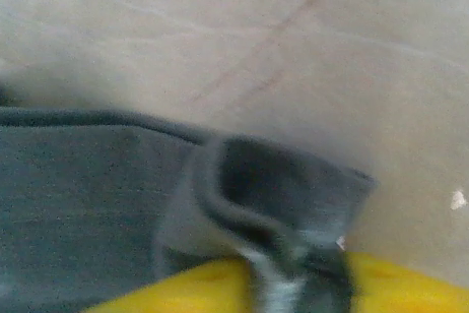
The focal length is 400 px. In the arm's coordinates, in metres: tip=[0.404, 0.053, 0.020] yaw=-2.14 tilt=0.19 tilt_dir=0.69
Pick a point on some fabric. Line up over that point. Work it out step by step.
Fabric: pixel (94, 205)
Spot straight below the gripper: (296, 273)
Gap right in the image ≈ -0.047 m
Gap up in the image ≈ 0.016 m
Image right, in the arm's axes = (cos(yaw), sin(yaw)) = (cos(-2.14), sin(-2.14)) = (-0.539, -0.842)
Image up, in the arm's axes = (-sin(yaw), cos(yaw)) = (0.842, -0.539)
Move = gap right × image right + gap up × image up = -0.047 × (-0.539, -0.842) + 0.016 × (0.842, -0.539) = (0.039, 0.031) m
New position = tip + move = (0.404, 0.053) + (0.039, 0.031) = (0.443, 0.084) m
Length of the move = √(0.039² + 0.031²) = 0.050 m
Lined up already (within 0.02 m)? 0.050 ≥ 0.02, so no
